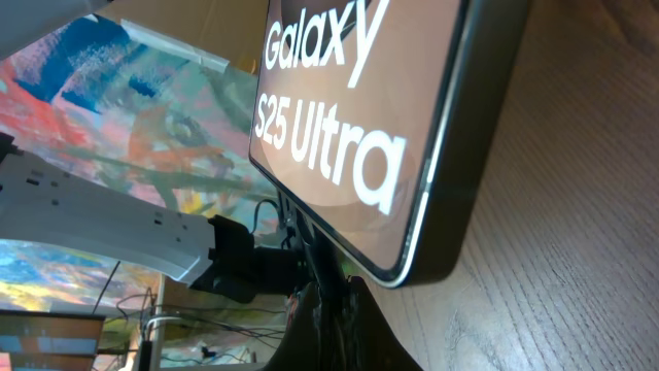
Prompt: Which object lies further away from the lens, the spot at (88, 344) or the spot at (539, 17)? Tell me briefly.
Response: It would be the spot at (88, 344).

Prompt: Distance of the spot at (581, 211) from the lens? Tell me briefly.
Response: It's roughly 22.3 cm from the lens.

Prompt: which is deeper the spot at (176, 102) or the spot at (602, 264)
Tell me briefly.
Response: The spot at (176, 102), I'd say.

Prompt: What's the camera's distance to the spot at (100, 176)? Tell me briefly.
Response: I'd estimate 102.7 cm.

Prompt: Work out how far the spot at (545, 24) is from the camera's viewpoint. Tell me briefly.
Response: The depth is 27.1 cm.

Prompt: Based on this photo, what's the distance between the spot at (602, 264) and the spot at (88, 344)? Tell me briefly.
Response: Best guess: 186.8 cm.

